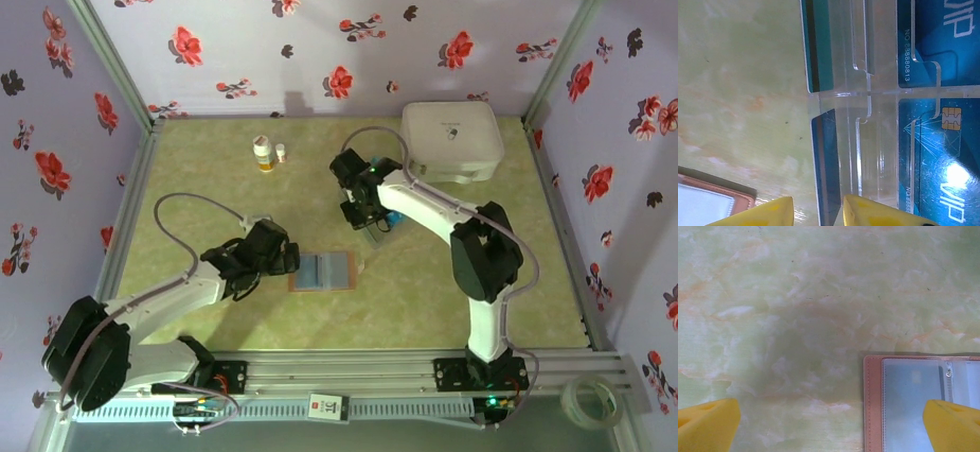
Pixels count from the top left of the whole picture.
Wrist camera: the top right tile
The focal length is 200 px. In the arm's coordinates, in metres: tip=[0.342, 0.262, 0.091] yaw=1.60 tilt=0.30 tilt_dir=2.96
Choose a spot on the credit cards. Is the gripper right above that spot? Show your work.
Credit cards: at (938, 157)
Going straight down, the gripper lands at: (814, 176)
Gap right in the picture: about 0.064 m
Gap up in the picture: about 0.016 m
Picture right, in the arm's axes = (cos(yaw), sin(yaw)) = (cos(1.60), sin(1.60)) = (-0.029, 1.000)
Picture up, in the arm's axes = (-sin(yaw), cos(yaw)) = (-1.000, -0.029)
Move = gap right * picture right + gap up * picture up = 0.064 * (-0.029, 1.000) + 0.016 * (-1.000, -0.029) = (-0.018, 0.064) m
Goal = tip + move = (0.342, 0.262) + (-0.018, 0.064) = (0.324, 0.326) m
Distance to move = sqrt((-0.018)^2 + 0.064^2) = 0.066 m
Lined up (within 0.02 m)? 0.066 >= 0.02, so no
